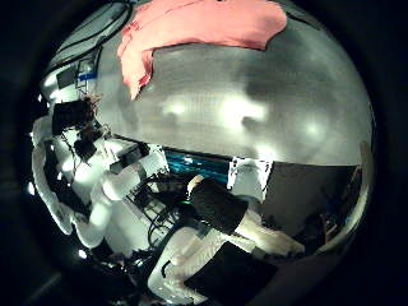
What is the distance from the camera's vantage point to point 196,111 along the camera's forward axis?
0.219 m

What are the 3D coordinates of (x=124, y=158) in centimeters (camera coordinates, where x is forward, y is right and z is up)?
(132.8, -126.2, -13.5)

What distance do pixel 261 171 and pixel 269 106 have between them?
8.58 inches

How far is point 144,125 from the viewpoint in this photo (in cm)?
33.2

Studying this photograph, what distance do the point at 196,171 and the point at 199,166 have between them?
3.4 cm

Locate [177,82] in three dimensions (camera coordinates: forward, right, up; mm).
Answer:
(206, -57, 172)

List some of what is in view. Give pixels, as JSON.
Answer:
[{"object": "flat salmon-pink fabric garment", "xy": [192, 32]}]

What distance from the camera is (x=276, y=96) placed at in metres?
0.132

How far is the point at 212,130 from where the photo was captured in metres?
0.223

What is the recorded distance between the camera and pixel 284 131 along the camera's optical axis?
0.489 ft

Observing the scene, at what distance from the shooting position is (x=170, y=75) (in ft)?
0.675

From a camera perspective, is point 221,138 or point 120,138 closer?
point 221,138

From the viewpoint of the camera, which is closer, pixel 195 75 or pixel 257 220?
pixel 257 220

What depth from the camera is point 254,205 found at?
0.179 m

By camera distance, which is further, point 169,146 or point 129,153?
point 129,153

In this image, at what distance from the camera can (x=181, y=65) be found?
182 millimetres

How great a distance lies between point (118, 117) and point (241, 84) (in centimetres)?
61.1

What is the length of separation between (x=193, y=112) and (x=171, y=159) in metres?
0.316
